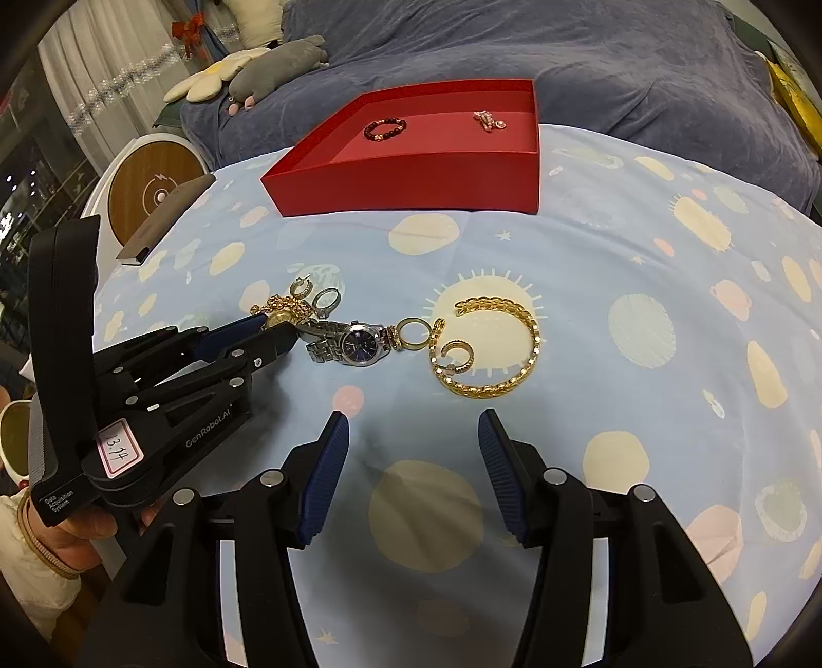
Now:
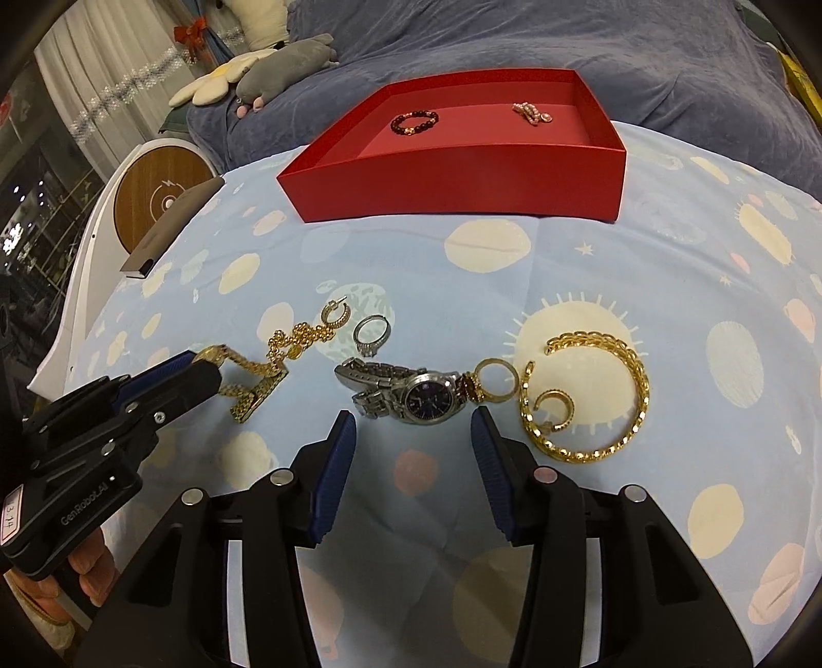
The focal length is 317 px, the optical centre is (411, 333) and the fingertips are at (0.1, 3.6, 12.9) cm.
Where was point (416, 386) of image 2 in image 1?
[350, 333]
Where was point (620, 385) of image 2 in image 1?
[517, 340]
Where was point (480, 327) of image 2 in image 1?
[407, 295]
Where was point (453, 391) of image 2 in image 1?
[379, 340]
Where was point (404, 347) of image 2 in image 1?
[348, 310]
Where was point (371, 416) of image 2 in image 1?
[319, 361]
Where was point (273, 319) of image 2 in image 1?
[253, 294]
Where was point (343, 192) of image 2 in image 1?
[314, 192]
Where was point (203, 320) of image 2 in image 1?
[194, 297]
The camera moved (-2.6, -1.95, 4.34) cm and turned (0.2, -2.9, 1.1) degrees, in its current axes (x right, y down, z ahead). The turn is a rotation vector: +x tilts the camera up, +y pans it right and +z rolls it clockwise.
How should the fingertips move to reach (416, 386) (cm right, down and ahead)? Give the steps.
Same point in image 1: (350, 333)
Lens distortion: small
Without the rotation = (350, 333) rotated by (-0.2, 2.9, -1.1) degrees = (367, 335)
Shift in y = 335 − 386 = -51 px
Pixels from centre = 335 − 333 = 2 px
Depth = (focal length × move down − pixels from centre × move ahead) ÷ shift = (317 × (-1.95) − 2 × 4.34) ÷ (-51) = (-618.15 − 8.68) ÷ (-51) = -626.83 ÷ (-51) = 12.3 cm
Right of the camera = (x − centre x) × depth ÷ focal length = (416 − 411) × 12.3 ÷ 317 = 0.2 cm
Down from the camera = (y − centre y) × depth ÷ focal length = (386 − 333) × 12.3 ÷ 317 = 2.1 cm
Offset = (right, down, depth) − fingertips = (0.2, 2.1, 12.3) − (0.1, 3.6, 12.9) = (0.1, -1.5, -0.6) cm
Between the fingers? maybe
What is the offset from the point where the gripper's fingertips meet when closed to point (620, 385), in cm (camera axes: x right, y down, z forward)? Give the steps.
Same point in image 1: (517, 340)
Lens distortion: too large to triangulate
Depth by eye ≈ 11.2 cm
Right of the camera ≈ 8.9 cm
Down from the camera ≈ 2.2 cm
Offset = (right, down, depth) − fingertips = (8.9, 2.2, 11.2) − (0.1, 3.6, 12.9) = (8.8, -1.4, -1.7) cm
Between the fingers? no
